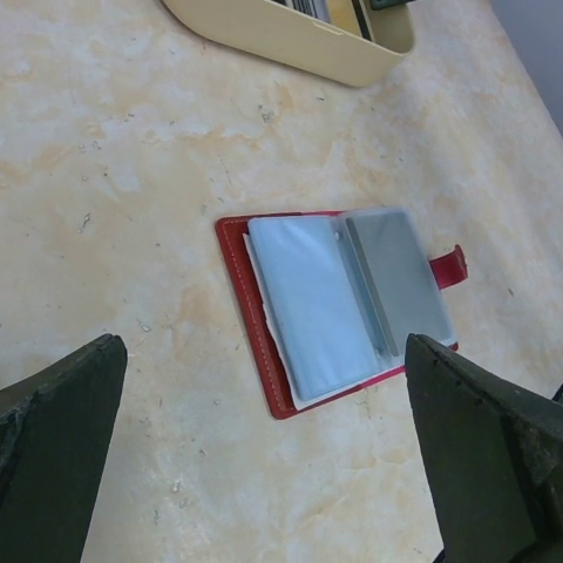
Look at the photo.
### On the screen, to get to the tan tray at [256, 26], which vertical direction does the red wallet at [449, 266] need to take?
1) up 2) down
1

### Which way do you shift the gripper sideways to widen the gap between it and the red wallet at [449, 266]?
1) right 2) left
2

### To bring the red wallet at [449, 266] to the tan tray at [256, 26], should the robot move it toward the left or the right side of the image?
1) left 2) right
1

